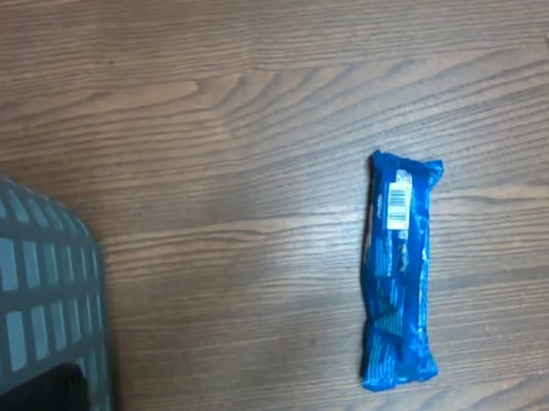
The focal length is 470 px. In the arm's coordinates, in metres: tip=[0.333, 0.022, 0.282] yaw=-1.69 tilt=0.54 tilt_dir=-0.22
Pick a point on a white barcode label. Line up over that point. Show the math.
White barcode label: at (398, 189)
Going straight down, the gripper lands at: (302, 295)
Gap right in the picture ≈ 0.074 m
Gap up in the picture ≈ 0.086 m
Picture right, in the arm's axes = (cos(yaw), sin(yaw)) = (cos(-1.69), sin(-1.69)) = (-0.119, -0.993)
Picture up, in the arm's axes = (-sin(yaw), cos(yaw)) = (0.993, -0.119)
Move = gap right × picture right + gap up × picture up = 0.074 × (-0.119, -0.993) + 0.086 × (0.993, -0.119) = (0.077, -0.084) m
Target = tip + move = (0.333, 0.022) + (0.077, -0.084) = (0.410, -0.062) m
Distance to move = √(0.077² + (-0.084)²) = 0.114 m
Lined up to begin with (within 0.02 m)? 0.114 ≥ 0.02, so no
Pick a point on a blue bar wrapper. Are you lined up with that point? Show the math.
Blue bar wrapper: at (398, 361)
Going straight down, the gripper lands at: (302, 295)
Gap right in the picture ≈ 0.077 m
Gap up in the picture ≈ -0.050 m
Picture right, in the arm's axes = (cos(yaw), sin(yaw)) = (cos(-1.69), sin(-1.69)) = (-0.119, -0.993)
Picture up, in the arm's axes = (-sin(yaw), cos(yaw)) = (0.993, -0.119)
Move = gap right × picture right + gap up × picture up = 0.077 × (-0.119, -0.993) + (-0.050) × (0.993, -0.119) = (-0.059, -0.071) m
Target = tip + move = (0.333, 0.022) + (-0.059, -0.071) = (0.274, -0.049) m
Distance to move = √((-0.059)² + (-0.071)²) = 0.092 m
Lined up (within 0.02 m)? 0.092 ≥ 0.02, so no
